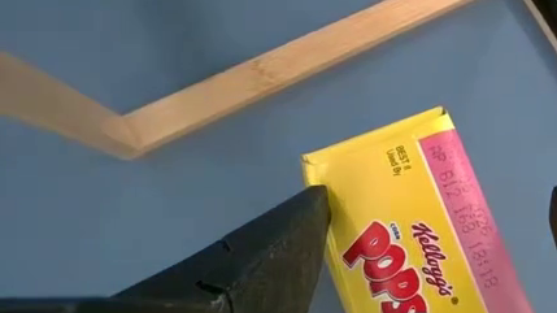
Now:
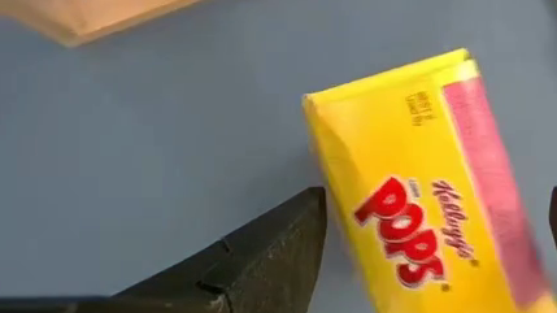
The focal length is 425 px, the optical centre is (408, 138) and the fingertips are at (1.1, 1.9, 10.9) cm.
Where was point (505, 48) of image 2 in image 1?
[518, 126]
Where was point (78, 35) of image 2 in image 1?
[136, 150]
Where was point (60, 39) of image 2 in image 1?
[119, 154]
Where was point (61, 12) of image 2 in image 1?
[121, 130]
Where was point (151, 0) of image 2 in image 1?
[197, 113]
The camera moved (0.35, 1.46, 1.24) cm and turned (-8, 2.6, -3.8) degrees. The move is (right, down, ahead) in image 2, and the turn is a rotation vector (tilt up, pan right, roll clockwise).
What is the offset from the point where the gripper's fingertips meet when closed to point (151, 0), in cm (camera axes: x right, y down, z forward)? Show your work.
In image 1: (197, 113)
Lens distortion: small
Without the rotation = (197, 113) rotated by (8, -2.6, 3.8) degrees = (172, 36)
Parallax in y = 36 - 0 = 36 px
Pixels from centre = 36 - 138 = -102 px
Depth = (focal length × move down - pixels from centre × move ahead) / parallax = (425 × 1.46 - (-102) × 1.24) / 36 = (620.5 - (-126.48)) / 36 = 746.98 / 36 = 20.7 cm
Right of the camera ≈ -12.7 cm
Down from the camera ≈ -6.8 cm
Offset = (right, down, depth) - fingertips = (-12.7, -6.8, 20.7) - (1.1, 1.9, 10.9) = (-13.8, -8.7, 9.8) cm
If I closed now, would that point be between the fingertips? no
